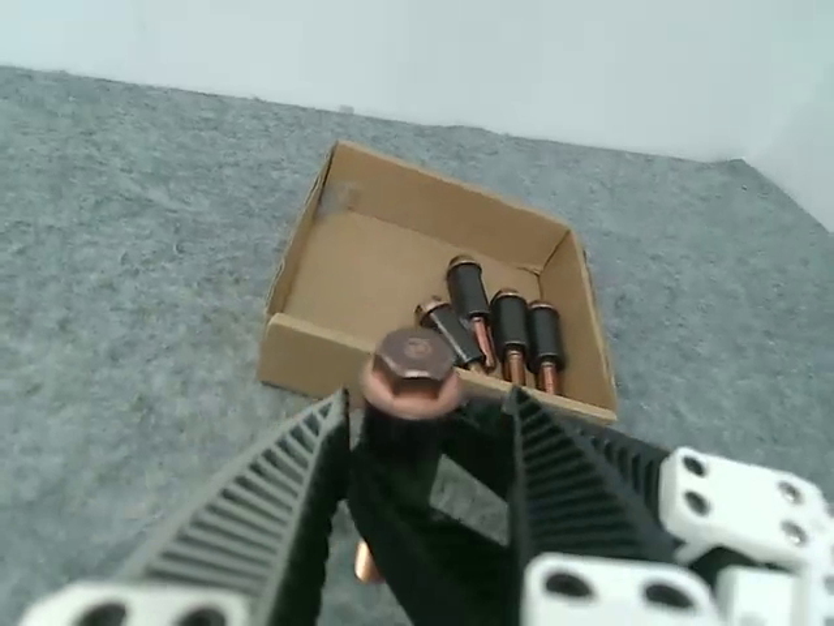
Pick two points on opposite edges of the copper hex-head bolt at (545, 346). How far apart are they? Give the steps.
True span ≈ 1.8 cm
Edges: (531, 346), (563, 346)
Span in pixels = 563 − 531 = 32 px
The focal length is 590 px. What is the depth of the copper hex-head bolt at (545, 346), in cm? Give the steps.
Distance from the camera = focal length × true span ÷ span in pixels = 590 × 1.8 ÷ 32 = 33.2 cm
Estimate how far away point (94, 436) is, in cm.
21.8
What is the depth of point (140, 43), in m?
0.41
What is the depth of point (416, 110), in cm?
50.3
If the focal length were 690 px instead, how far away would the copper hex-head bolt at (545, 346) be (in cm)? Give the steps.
Distance from the camera = focal length × true span ÷ span in pixels = 690 × 1.8 ÷ 32 = 38.8 cm
